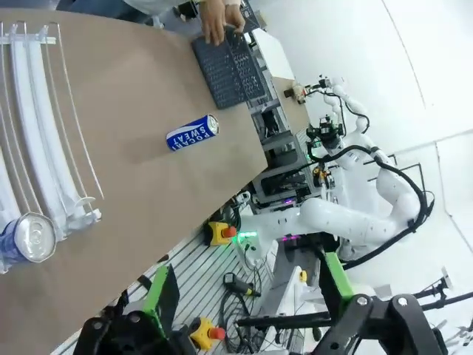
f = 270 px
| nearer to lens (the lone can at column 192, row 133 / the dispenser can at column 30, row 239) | dispenser can |
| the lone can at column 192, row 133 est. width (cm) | 4.8 |
